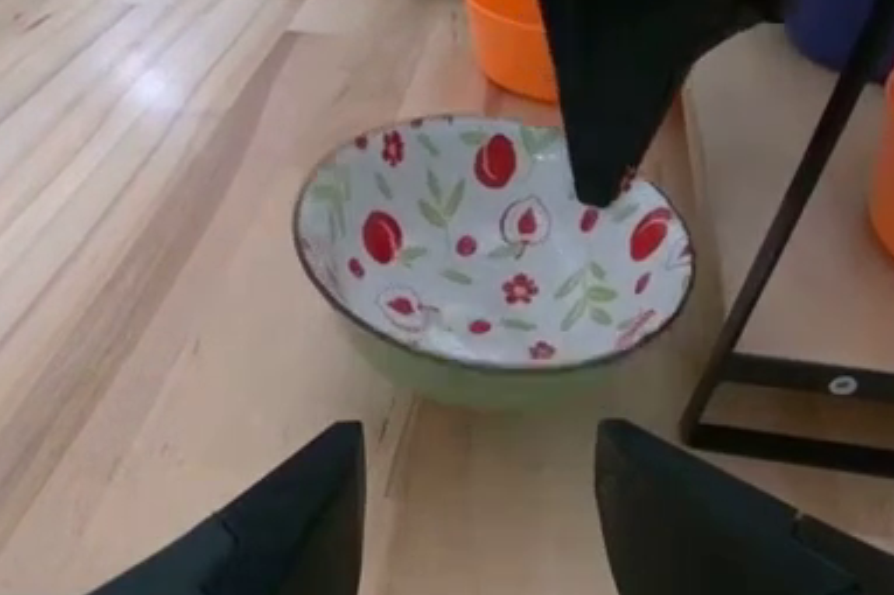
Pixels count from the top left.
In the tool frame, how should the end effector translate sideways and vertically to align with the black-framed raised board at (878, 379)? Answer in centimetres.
12.5 centimetres to the right and 3.3 centimetres down
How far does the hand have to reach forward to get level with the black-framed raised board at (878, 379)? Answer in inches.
About 4.2 inches
